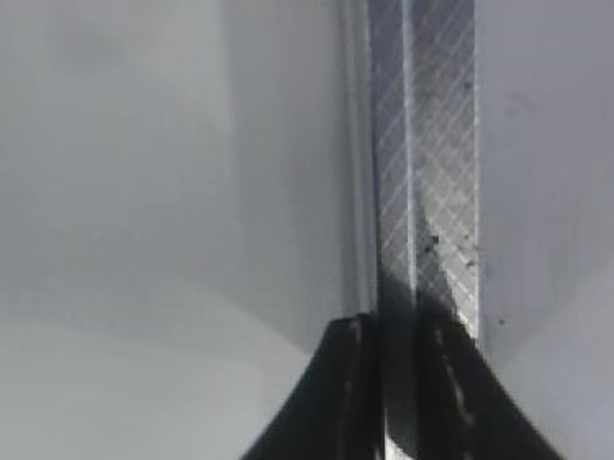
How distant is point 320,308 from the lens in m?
0.113

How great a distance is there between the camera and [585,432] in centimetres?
12.5

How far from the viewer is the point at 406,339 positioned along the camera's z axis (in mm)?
111

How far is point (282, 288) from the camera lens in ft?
0.371

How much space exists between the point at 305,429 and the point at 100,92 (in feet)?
0.159

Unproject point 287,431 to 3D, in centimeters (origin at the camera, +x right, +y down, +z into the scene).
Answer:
(-0.2, 2.1, 8.8)

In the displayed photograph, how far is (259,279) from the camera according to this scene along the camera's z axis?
0.113m

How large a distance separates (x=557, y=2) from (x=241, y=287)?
57 millimetres

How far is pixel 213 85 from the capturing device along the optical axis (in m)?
0.103

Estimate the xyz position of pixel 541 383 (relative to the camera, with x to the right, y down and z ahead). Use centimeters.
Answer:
(3.5, 2.3, 12.1)

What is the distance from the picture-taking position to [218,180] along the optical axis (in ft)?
0.353

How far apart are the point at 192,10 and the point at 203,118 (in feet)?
0.045

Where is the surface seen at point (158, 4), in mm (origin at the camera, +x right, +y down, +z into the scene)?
(-18, -27, 98)

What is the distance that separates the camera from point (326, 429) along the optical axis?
8.8cm

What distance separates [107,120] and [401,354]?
0.049m

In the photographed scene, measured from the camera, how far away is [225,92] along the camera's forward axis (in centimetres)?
10.3
